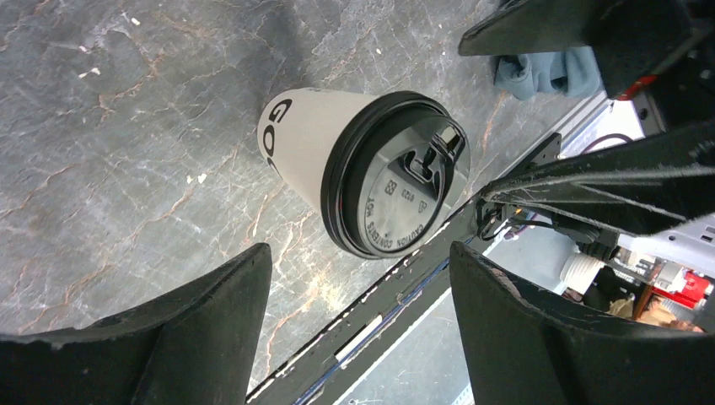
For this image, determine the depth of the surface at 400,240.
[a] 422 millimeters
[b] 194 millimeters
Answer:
b
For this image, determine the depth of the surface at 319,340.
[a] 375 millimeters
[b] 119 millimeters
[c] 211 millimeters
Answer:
a
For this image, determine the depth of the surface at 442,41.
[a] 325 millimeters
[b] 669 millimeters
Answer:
a
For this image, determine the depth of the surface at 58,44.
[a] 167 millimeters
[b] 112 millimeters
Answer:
a
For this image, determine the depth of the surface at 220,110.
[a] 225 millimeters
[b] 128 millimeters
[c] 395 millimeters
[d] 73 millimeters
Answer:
a
